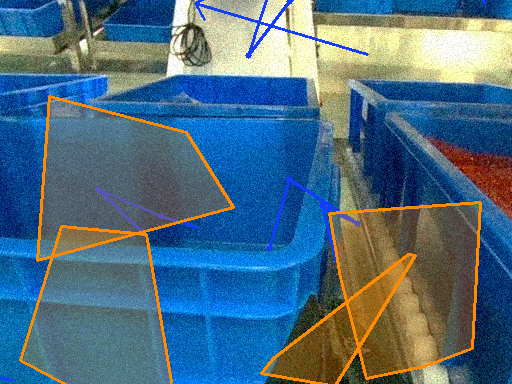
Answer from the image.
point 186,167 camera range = 52.7 cm
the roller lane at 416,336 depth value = 40.1 cm
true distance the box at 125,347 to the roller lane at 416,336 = 29.3 cm
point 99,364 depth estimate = 22.4 cm
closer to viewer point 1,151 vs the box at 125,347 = The box at 125,347
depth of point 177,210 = 54.8 cm
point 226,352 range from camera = 20.7 cm
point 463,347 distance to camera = 32.5 cm
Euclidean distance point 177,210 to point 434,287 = 31.5 cm
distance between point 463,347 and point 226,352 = 21.7 cm
